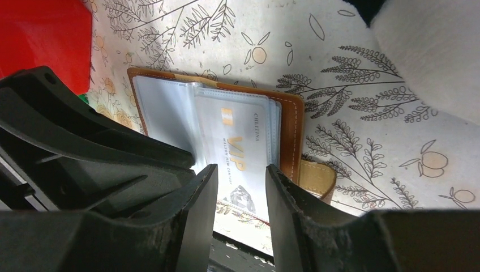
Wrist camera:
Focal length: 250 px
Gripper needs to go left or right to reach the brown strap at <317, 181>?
right
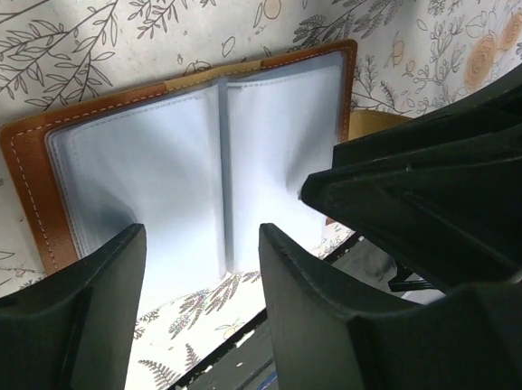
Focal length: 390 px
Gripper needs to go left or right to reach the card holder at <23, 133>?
left
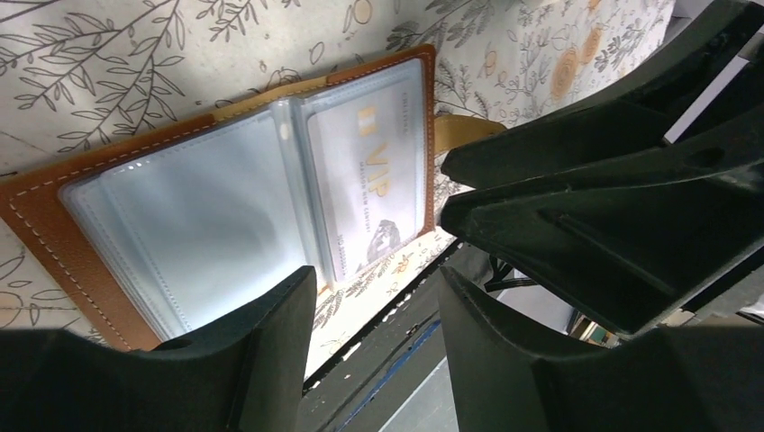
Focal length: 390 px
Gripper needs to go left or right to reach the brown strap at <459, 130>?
right
